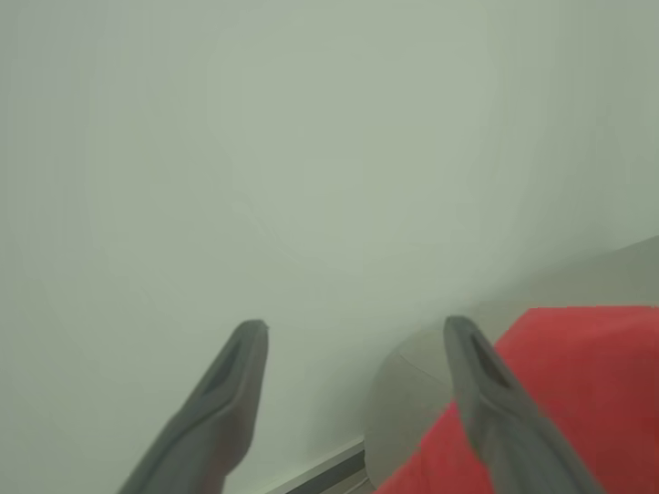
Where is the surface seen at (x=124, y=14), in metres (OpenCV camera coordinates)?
(-0.204, -0.233, 0.483)

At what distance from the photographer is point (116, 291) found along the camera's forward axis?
53.0 cm

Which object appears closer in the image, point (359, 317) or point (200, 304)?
point (200, 304)

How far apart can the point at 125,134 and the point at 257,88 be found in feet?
0.537

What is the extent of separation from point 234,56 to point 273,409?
19.55 inches

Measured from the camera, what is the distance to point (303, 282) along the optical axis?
2.208 feet

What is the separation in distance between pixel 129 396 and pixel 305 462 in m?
0.347

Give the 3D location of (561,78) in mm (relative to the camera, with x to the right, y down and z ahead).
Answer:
(453, -328, 863)

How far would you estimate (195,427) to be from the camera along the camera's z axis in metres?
0.074

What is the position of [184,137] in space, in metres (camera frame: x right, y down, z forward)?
(-0.163, -0.125, 0.538)

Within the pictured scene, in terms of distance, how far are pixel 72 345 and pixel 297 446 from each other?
15.70 inches

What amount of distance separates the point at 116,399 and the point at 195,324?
0.132 m

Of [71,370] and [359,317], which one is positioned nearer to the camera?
[71,370]

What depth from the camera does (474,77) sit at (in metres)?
0.758

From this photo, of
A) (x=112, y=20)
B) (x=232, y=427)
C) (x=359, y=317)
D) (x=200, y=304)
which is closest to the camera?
(x=232, y=427)

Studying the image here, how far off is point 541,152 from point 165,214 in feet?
2.301

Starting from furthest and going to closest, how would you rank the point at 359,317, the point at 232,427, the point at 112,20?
1. the point at 359,317
2. the point at 112,20
3. the point at 232,427

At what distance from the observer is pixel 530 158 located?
2.804 ft

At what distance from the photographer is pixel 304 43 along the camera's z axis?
0.590 m

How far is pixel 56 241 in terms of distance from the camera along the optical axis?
0.488 meters

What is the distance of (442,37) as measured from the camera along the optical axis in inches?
27.62

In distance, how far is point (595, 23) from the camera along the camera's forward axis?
2.727 ft
